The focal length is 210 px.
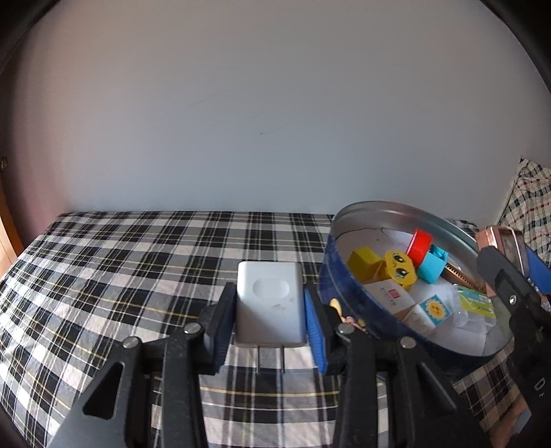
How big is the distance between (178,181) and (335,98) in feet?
0.981

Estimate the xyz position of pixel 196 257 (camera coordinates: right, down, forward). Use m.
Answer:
(-0.094, 0.028, 0.260)

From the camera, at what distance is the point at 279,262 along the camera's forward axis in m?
0.118

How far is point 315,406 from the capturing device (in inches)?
4.62

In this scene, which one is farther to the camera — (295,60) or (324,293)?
(295,60)

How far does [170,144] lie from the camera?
305mm

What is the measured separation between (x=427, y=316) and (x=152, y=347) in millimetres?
207

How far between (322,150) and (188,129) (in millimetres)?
223

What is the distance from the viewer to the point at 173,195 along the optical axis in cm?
35.2

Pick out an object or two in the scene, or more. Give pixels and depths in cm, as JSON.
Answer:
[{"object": "yellow face block", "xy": [399, 269], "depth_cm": 20.0}, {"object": "white plug-in charger", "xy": [268, 303], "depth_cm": 10.4}, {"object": "black-and-white plaid sheet", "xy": [121, 262], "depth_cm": 23.6}, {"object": "white wall", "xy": [276, 121], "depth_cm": 29.4}, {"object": "round blue tin", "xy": [348, 303], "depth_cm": 15.0}]

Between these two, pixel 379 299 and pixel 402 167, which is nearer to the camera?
pixel 379 299

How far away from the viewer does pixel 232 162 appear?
0.328m

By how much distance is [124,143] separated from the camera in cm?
29.3

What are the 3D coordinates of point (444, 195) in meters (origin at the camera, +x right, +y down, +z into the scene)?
(0.411, -0.093, 0.363)

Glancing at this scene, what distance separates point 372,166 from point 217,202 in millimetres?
286

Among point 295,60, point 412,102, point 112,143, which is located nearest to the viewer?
point 295,60

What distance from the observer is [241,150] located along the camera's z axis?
31.8 cm

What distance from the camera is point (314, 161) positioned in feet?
1.084
